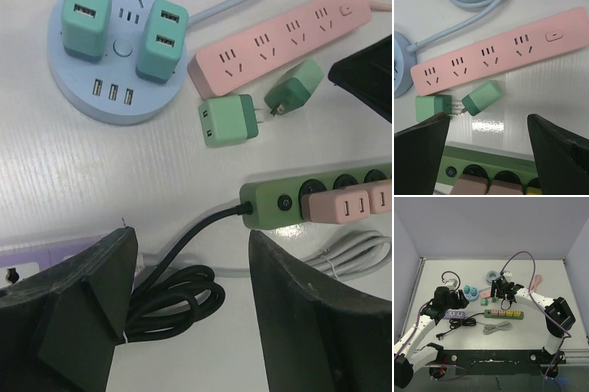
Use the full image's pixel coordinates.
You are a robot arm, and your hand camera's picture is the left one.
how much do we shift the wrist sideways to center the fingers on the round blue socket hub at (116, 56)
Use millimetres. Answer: left 63 mm
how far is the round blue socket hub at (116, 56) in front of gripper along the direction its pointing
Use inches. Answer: 6.2 in
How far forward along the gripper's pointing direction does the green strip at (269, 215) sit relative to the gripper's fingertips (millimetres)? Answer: 94 mm
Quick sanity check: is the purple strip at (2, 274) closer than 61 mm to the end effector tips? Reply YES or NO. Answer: NO
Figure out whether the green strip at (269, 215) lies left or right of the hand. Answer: right
